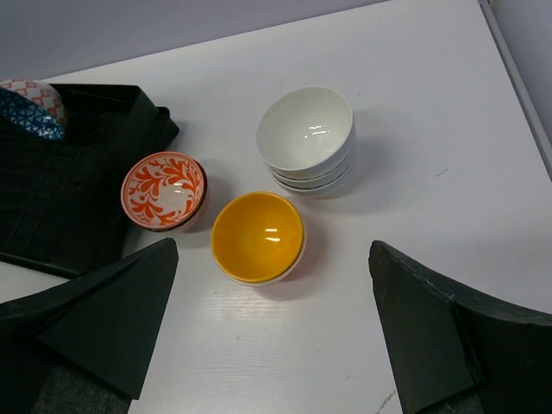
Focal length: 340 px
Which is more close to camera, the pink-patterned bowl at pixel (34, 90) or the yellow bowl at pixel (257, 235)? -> the yellow bowl
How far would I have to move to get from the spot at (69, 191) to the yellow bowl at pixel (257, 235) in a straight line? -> 35.2 centimetres
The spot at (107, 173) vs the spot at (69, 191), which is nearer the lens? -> the spot at (107, 173)
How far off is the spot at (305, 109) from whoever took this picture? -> 41.6 centimetres
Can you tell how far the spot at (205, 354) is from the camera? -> 42.4 centimetres
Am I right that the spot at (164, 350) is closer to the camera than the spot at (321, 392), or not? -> no
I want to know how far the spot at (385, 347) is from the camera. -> 38.1 centimetres
